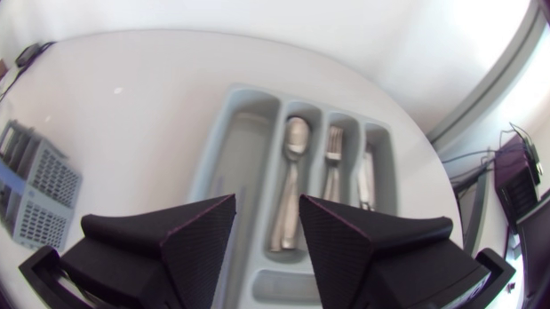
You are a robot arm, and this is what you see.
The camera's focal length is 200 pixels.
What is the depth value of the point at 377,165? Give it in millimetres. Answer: around 317 millimetres
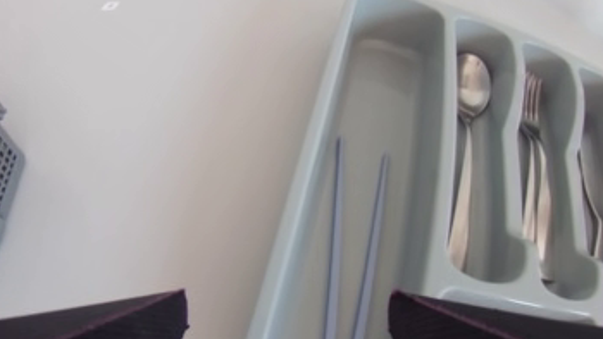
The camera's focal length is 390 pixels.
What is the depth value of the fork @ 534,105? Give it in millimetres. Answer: around 313 millimetres
